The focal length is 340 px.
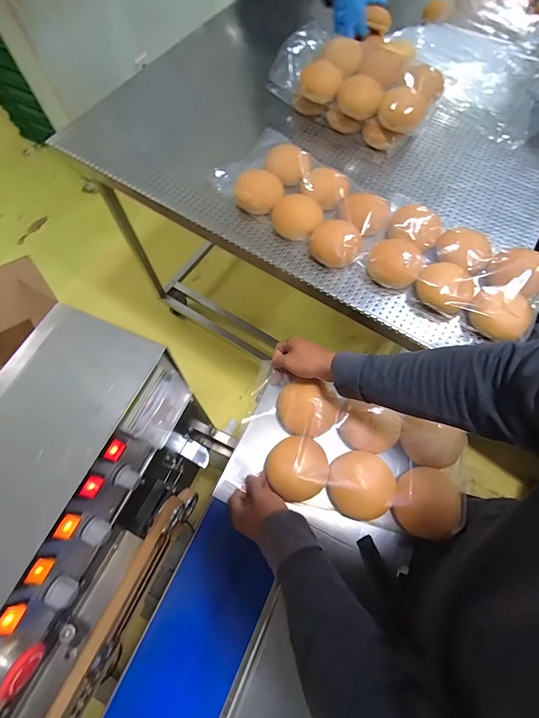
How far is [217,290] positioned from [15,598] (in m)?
1.442

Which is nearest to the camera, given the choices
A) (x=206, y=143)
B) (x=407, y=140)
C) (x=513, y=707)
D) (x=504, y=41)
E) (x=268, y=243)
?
(x=513, y=707)

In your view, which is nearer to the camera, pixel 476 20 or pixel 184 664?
pixel 184 664

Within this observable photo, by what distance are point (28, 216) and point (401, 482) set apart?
248.9 centimetres

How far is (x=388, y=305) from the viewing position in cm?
62.3

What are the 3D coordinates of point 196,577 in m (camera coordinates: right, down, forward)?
(-0.167, 0.503, 0.776)

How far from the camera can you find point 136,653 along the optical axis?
2.153ft

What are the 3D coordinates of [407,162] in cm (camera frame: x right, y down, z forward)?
(30.9, -44.1, 75.6)

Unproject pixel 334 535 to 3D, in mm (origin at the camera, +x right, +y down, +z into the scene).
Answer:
(100, 274, 522)

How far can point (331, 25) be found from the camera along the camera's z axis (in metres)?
0.914

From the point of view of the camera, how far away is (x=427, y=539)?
0.518 m

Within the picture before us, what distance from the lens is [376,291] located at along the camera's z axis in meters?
0.635

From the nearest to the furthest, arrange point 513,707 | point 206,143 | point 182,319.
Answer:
point 513,707
point 206,143
point 182,319

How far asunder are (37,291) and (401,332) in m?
1.167

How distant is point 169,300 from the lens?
56.13 inches

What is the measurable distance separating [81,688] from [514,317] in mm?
814

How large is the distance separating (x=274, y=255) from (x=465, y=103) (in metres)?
0.688

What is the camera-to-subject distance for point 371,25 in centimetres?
90.5

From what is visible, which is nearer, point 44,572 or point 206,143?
point 44,572

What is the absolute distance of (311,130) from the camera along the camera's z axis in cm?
84.2

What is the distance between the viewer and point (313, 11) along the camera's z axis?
923 mm

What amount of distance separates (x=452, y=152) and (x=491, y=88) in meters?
0.303

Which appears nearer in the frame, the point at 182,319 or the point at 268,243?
the point at 268,243
